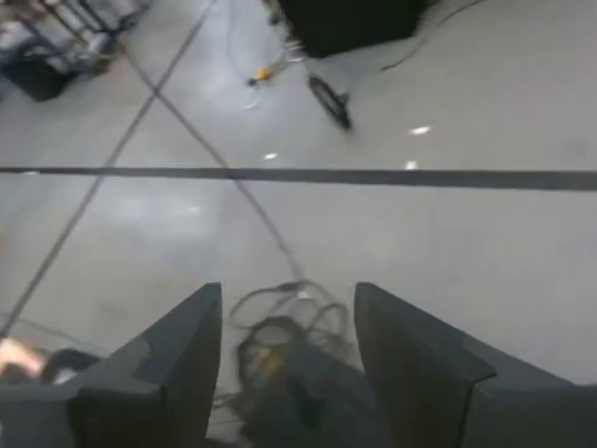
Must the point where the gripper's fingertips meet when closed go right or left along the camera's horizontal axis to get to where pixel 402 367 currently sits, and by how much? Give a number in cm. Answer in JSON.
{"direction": "right", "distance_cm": 2.2}

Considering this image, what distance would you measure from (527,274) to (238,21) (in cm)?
267.9

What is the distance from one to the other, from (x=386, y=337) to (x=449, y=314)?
1277 millimetres

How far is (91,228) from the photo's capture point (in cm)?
250.2

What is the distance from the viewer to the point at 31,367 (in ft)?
2.161

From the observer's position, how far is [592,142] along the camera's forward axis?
135.6cm

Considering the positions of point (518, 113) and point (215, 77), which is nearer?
point (518, 113)

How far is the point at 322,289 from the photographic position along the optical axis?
58.89 inches

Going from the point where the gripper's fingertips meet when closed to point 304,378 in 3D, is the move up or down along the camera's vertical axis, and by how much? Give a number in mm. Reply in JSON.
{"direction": "down", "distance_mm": 291}

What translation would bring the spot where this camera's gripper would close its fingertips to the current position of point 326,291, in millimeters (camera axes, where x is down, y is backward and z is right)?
(227, -1372, 99)

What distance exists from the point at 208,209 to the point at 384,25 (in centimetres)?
122.9

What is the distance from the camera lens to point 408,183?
157.1cm

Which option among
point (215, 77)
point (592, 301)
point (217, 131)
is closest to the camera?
point (592, 301)

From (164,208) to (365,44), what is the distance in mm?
1371

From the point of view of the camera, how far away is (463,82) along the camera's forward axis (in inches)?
67.41

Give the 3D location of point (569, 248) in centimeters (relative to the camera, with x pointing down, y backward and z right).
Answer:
(6.9, -122.4, 76.5)

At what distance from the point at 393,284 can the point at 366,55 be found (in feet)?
4.200

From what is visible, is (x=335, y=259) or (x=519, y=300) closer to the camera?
(x=519, y=300)

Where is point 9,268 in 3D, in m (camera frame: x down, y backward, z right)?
(0.329, -2.774, -2.158)

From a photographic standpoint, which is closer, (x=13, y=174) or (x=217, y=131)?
(x=217, y=131)

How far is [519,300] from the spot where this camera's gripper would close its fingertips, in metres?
1.275

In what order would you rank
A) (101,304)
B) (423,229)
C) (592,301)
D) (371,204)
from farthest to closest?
1. (101,304)
2. (371,204)
3. (423,229)
4. (592,301)

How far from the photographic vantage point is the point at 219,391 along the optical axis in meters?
1.456

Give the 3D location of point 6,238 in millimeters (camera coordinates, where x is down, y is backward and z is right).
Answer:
(117, -3063, -2403)

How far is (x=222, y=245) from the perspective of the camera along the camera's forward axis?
186.7 centimetres

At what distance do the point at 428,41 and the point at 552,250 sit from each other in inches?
45.93

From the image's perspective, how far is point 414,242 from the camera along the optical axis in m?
1.436
